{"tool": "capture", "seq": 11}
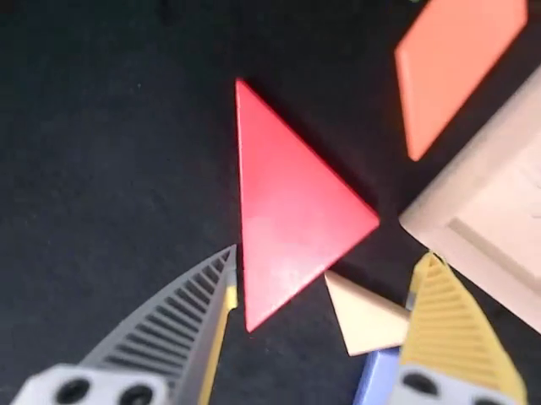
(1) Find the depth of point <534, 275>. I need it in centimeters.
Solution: It's about 12.9 cm away.
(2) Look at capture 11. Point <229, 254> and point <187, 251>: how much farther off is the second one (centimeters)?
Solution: Looks like 2.3 cm.
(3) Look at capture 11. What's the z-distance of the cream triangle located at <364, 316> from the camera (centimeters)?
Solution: About 13.8 cm.
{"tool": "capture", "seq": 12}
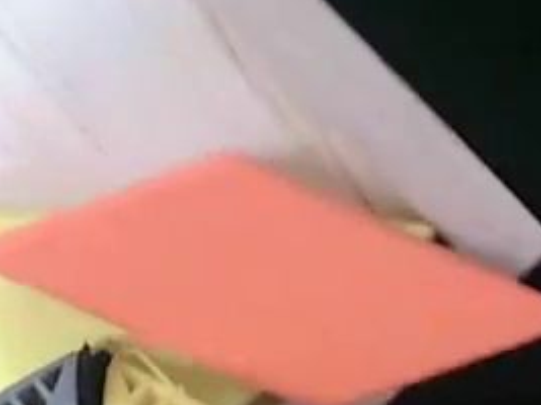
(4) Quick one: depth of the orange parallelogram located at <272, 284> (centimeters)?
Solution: The orange parallelogram located at <272, 284> sits about 12.5 cm away.
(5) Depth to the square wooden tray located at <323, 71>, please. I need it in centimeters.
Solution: Roughly 12.3 cm.
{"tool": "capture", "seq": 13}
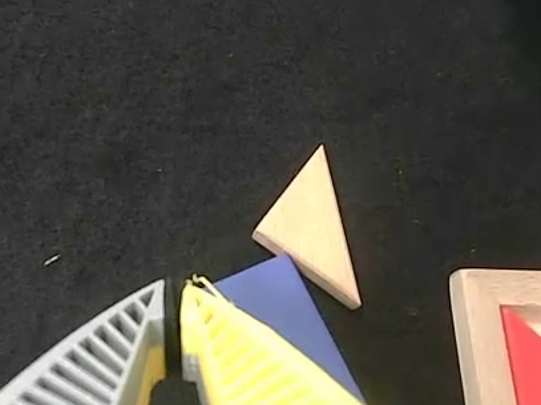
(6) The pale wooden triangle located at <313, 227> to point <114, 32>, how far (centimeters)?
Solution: I get 9.2 cm.
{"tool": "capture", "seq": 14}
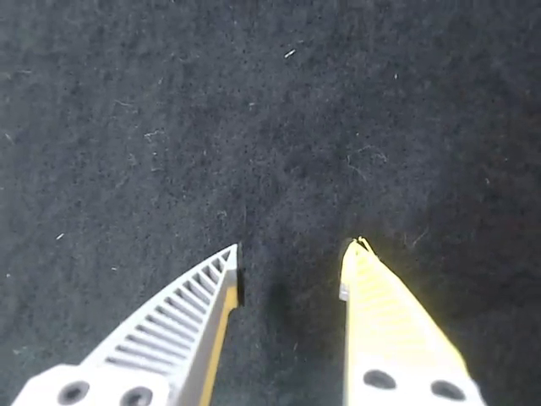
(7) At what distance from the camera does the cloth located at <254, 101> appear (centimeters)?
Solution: The cloth located at <254, 101> sits about 14.8 cm away.
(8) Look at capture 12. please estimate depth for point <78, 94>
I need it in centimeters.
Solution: I'd estimate 12.1 cm.
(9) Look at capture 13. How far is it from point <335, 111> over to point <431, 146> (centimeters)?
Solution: Estimated: 3.2 cm.
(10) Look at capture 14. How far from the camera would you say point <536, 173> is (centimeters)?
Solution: It's 12.6 cm away.
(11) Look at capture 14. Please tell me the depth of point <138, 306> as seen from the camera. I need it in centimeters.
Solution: Estimated at 14.5 cm.
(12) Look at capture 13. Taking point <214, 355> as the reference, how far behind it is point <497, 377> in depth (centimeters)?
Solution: By about 5.4 cm.
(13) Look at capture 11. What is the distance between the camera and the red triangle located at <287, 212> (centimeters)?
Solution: The camera is 13.6 cm from the red triangle located at <287, 212>.
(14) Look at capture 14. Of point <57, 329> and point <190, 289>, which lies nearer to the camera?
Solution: Point <190, 289> is closer to the camera.
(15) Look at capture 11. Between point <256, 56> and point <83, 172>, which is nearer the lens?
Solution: The nearer one is point <256, 56>.
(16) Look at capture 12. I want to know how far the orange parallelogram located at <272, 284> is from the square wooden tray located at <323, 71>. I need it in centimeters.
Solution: Estimated: 2.9 cm.
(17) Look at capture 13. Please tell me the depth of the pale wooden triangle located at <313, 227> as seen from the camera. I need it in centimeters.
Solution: Maybe 17.2 cm.
